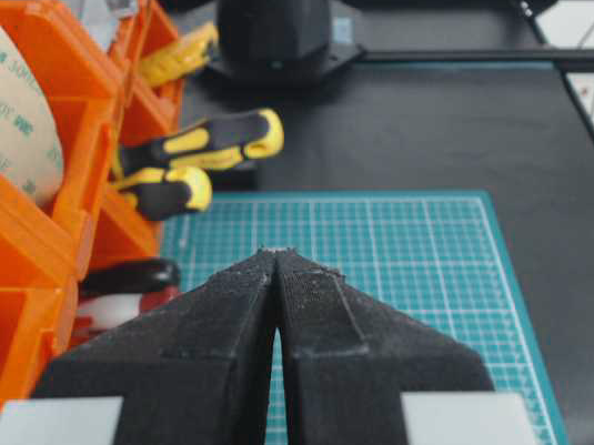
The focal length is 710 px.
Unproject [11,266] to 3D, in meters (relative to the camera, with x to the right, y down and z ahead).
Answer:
(-0.086, 0.013, 0.212)

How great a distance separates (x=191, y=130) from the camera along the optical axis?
0.397 meters

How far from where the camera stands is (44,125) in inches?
8.93

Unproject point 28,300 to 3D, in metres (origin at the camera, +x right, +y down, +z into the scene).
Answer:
(-0.082, 0.024, 0.215)

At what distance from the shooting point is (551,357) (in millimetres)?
506

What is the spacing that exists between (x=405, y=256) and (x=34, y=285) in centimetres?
39.6

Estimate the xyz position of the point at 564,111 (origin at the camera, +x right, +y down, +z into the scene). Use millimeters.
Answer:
(276, -114, 732)

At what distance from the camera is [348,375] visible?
0.244 ft

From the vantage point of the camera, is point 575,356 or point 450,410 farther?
point 575,356

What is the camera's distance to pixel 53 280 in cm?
21.7

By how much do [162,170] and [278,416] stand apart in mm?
181

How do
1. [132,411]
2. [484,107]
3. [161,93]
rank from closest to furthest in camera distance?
1. [132,411]
2. [161,93]
3. [484,107]

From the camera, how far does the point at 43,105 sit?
0.737ft

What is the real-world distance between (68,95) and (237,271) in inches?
7.39

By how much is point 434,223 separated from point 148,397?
55.2 centimetres

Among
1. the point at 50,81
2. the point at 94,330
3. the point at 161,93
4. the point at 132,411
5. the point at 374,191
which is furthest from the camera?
the point at 374,191

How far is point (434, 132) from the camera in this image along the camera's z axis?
0.701 metres

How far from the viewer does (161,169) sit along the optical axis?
1.290ft

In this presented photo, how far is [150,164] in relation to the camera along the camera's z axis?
0.391m

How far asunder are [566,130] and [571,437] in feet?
1.158

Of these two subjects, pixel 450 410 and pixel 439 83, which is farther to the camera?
pixel 439 83

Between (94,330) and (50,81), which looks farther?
(94,330)

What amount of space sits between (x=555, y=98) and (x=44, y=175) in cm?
63.7
